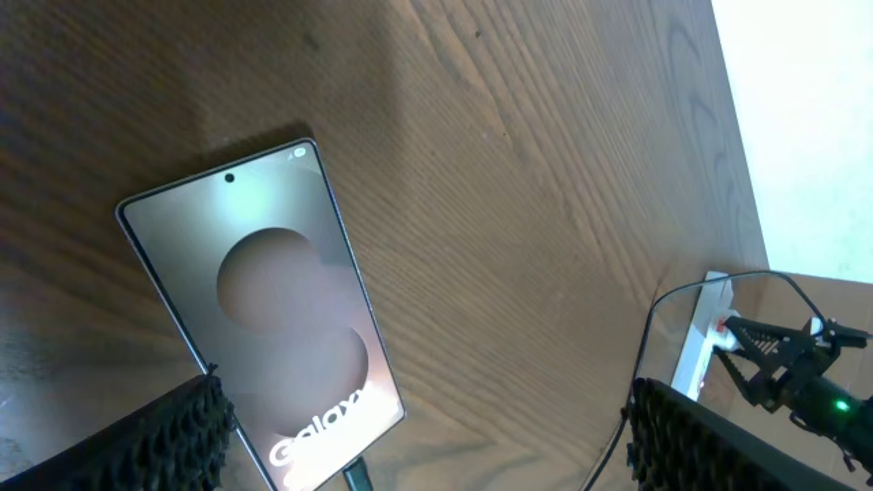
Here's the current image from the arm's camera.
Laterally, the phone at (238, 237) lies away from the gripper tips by 7.8 cm left.
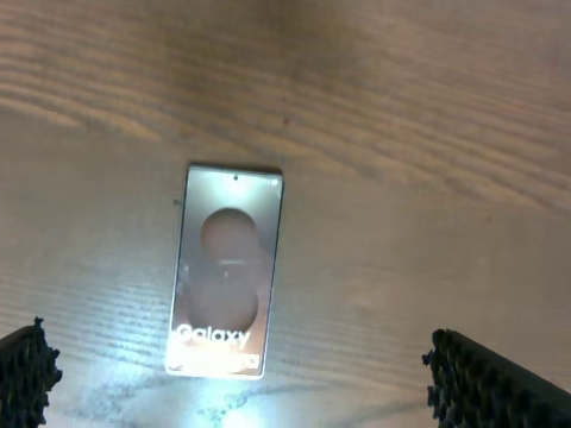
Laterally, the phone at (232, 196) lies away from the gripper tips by 1.4 cm left.
